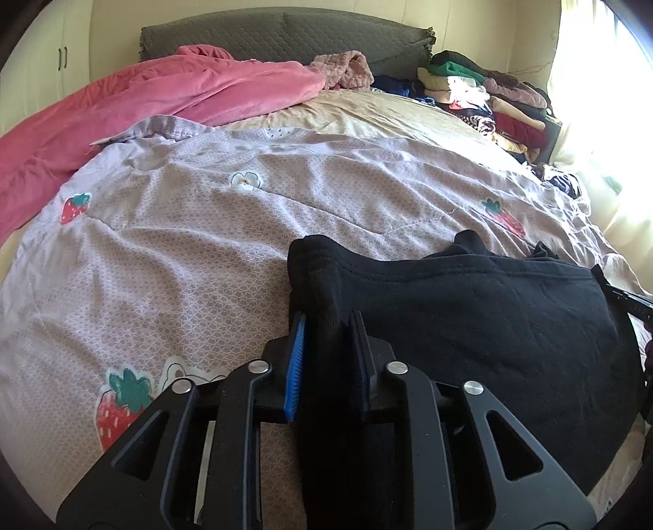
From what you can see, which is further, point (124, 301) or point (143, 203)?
point (143, 203)

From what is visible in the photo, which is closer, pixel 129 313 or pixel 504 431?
pixel 504 431

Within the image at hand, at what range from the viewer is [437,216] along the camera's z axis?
0.740 ft

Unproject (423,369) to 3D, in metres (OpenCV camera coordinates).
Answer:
(0.046, 0.052, 0.104)

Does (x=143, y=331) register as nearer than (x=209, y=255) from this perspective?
Yes

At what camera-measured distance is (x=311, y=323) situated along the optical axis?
116 mm

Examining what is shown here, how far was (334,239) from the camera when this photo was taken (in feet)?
0.62

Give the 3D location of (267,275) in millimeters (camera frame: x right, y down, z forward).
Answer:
(-37, 10, 153)

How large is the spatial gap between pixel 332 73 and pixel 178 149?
3.652ft

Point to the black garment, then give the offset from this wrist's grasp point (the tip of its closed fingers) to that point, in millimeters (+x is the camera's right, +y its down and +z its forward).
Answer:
(469,322), offset (81, 1, -9)

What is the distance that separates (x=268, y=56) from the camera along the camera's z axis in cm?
123.2

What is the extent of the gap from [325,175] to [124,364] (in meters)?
0.23

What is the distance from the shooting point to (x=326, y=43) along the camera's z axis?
3.991ft

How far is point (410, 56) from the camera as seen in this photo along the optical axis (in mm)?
1276

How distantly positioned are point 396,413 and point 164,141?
19.93 inches

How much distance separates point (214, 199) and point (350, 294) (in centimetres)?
14.8

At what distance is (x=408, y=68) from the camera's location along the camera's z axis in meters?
1.33

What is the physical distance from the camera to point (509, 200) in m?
0.28

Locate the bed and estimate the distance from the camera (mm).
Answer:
(203,252), 160 mm
